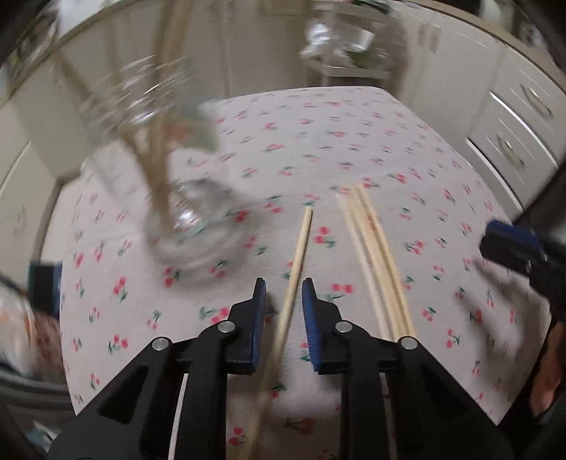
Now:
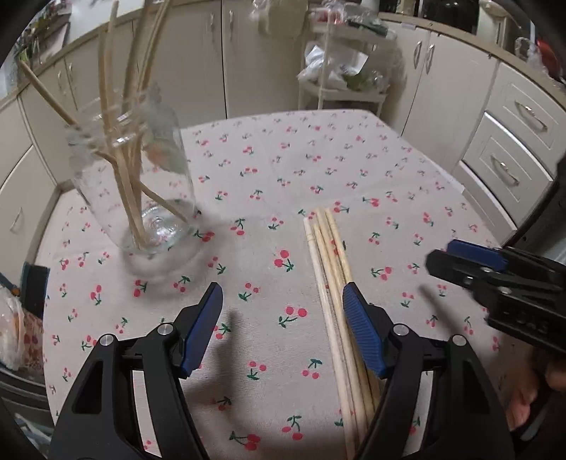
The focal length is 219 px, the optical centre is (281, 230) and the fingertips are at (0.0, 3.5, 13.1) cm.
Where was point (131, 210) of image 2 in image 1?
[155, 193]
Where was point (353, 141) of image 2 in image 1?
[372, 118]
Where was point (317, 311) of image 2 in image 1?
[363, 286]
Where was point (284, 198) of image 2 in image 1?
[315, 174]
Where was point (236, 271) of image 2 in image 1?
[277, 251]
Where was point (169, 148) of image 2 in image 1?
[199, 124]
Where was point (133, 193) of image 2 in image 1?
[158, 174]
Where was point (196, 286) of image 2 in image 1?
[236, 270]
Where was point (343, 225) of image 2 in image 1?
[375, 201]
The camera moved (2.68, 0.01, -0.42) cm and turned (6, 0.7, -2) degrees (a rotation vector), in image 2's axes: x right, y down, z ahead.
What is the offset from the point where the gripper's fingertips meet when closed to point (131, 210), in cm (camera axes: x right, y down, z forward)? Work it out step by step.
Same point in image 1: (155, 193)
Lens distortion: too large to triangulate
Estimated depth ≈ 12.2 cm
Right of the camera ≈ -10.2 cm
Down from the camera ≈ -1.4 cm
From the fingertips = (right, down, depth) - fingertips = (-10.2, -1.4, 12.2) - (0.0, 3.5, 13.1) = (-10.2, -4.9, -0.9) cm
Between the fingers? no
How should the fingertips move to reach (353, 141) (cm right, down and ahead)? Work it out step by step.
Same point in image 1: (372, 118)
Lens distortion: too large to triangulate
Estimated depth ≈ 27.2 cm
Right of the camera ≈ 9.9 cm
Down from the camera ≈ -12.2 cm
From the fingertips = (right, down, depth) - fingertips = (9.9, -12.2, 27.2) - (0.0, 3.5, 13.1) = (9.9, -15.7, 14.1) cm
Between the fingers? no
